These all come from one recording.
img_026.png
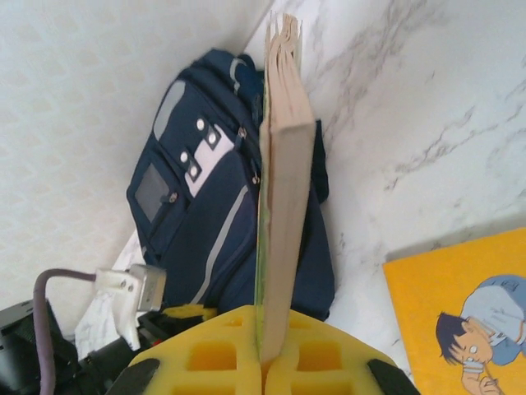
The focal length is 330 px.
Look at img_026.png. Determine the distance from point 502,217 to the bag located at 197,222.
13.3 inches
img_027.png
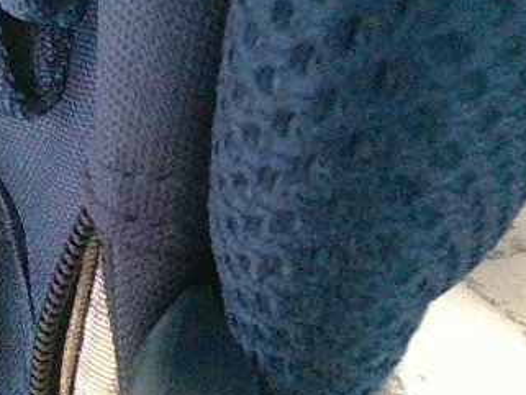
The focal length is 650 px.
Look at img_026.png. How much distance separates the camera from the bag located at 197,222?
17.5 inches
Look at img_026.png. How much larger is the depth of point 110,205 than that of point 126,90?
5.9 inches
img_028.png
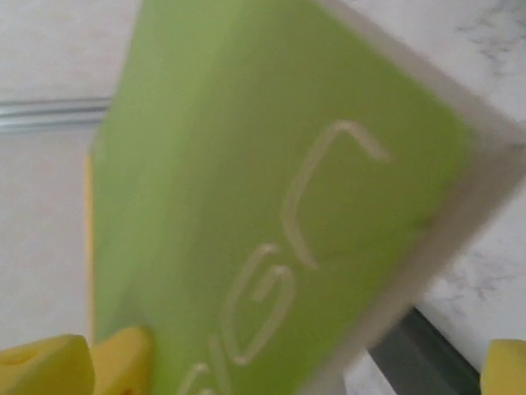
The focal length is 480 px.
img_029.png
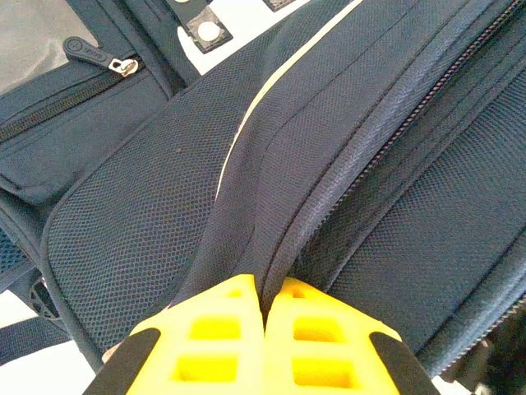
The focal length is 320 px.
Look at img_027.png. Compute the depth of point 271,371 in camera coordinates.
2.8 inches
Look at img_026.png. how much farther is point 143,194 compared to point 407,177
10.9 inches
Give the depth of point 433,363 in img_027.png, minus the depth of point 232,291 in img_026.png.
-10.6 inches
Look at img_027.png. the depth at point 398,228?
2.5 inches
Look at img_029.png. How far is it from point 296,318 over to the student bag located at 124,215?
3.9 inches
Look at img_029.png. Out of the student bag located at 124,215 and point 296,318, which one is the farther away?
the student bag located at 124,215
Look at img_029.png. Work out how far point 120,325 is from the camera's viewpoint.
4.8 inches
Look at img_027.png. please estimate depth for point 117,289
3.1 inches
